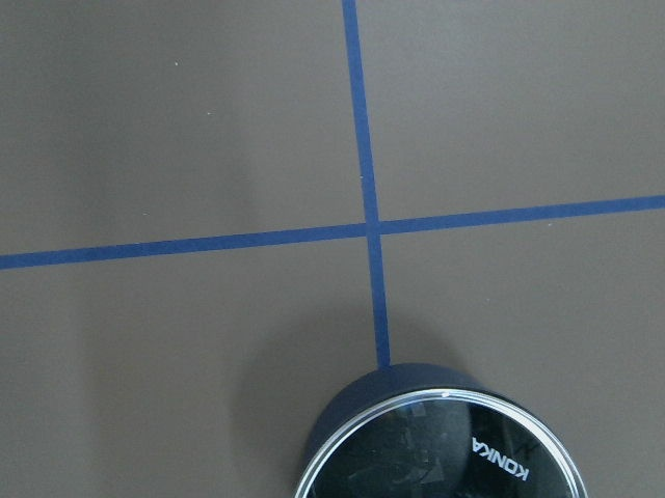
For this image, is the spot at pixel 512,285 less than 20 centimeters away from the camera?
No.
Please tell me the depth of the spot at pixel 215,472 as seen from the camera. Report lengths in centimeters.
35.2 centimeters.
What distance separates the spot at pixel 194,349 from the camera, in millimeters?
351 millimeters.
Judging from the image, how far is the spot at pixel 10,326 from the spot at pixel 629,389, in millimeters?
460 millimeters.
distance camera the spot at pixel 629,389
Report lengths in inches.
14.4 inches.
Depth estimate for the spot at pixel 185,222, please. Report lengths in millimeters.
351 millimeters.
